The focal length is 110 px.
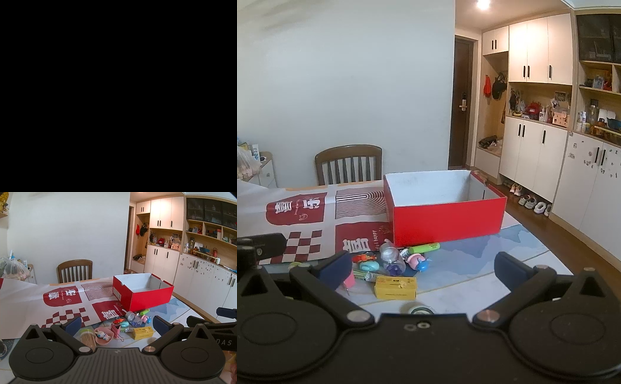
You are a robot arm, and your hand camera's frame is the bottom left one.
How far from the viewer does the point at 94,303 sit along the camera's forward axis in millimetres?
539

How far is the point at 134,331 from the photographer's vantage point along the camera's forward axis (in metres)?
0.37

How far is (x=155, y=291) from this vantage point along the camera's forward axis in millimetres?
501

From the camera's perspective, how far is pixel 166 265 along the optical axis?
2343mm

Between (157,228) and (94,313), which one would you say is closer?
(94,313)

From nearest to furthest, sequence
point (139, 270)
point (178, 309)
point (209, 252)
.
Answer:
point (178, 309) < point (209, 252) < point (139, 270)

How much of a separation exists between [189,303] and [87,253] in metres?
2.11

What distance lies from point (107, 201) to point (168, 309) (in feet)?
4.83

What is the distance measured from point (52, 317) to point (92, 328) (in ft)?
0.63

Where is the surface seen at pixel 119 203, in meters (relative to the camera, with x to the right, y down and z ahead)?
(0.033, -1.237, 1.207)

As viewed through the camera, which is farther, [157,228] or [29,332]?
[157,228]

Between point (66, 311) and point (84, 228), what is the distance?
113.7cm

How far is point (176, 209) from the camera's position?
165.8 cm

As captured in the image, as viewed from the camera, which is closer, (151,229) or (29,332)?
(29,332)

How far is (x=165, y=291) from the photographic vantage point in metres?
0.54

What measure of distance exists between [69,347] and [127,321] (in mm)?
379

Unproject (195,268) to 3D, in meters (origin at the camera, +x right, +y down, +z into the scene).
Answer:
(1.493, -0.419, 1.721)

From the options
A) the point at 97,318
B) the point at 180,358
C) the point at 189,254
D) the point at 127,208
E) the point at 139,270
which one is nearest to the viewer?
the point at 180,358

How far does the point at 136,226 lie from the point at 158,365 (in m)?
3.61

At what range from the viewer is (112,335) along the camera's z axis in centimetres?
36.1

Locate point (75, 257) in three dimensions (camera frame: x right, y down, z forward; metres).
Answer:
(-0.527, -0.419, 1.287)

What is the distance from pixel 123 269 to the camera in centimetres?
173.4

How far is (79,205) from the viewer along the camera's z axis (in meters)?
1.00
